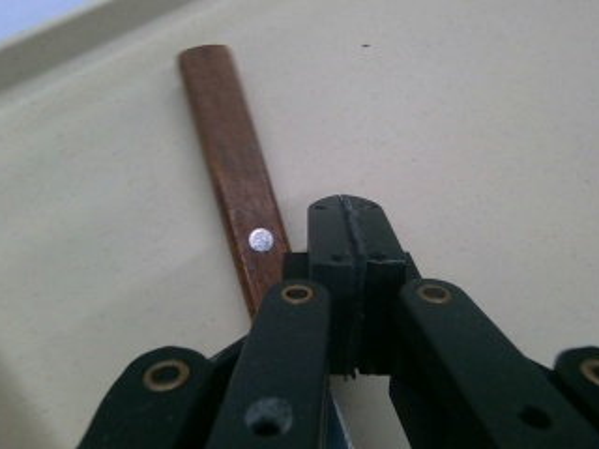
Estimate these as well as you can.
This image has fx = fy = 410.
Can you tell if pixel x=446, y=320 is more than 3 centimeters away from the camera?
yes
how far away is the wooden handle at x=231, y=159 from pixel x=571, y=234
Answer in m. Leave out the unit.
0.109
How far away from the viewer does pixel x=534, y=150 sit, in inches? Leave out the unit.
5.4
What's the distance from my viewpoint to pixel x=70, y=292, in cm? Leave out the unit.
10.2
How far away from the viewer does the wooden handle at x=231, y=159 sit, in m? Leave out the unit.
0.110
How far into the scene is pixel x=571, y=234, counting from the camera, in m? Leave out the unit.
0.128
